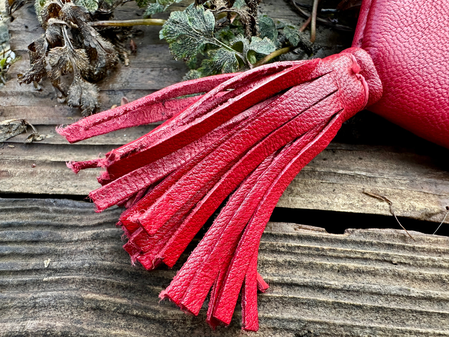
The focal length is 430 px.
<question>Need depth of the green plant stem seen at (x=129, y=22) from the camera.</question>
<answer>around 7.2 in</answer>
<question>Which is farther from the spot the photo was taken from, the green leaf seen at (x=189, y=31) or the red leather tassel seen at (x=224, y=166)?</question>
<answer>the green leaf</answer>
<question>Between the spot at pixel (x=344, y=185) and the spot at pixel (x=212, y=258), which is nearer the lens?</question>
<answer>the spot at pixel (x=212, y=258)</answer>
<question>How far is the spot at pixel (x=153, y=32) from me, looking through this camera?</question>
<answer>around 7.6 in</answer>
